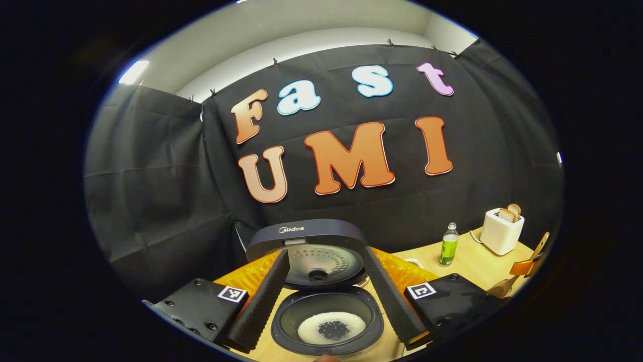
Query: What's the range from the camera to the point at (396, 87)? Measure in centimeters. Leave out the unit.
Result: 59.0
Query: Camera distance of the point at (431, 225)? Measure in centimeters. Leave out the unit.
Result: 62.6
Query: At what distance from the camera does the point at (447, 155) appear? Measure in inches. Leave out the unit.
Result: 22.4
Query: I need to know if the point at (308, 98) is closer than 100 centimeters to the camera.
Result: Yes.
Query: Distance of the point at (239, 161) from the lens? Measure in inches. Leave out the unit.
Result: 34.1
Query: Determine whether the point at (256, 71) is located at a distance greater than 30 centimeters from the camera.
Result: Yes.
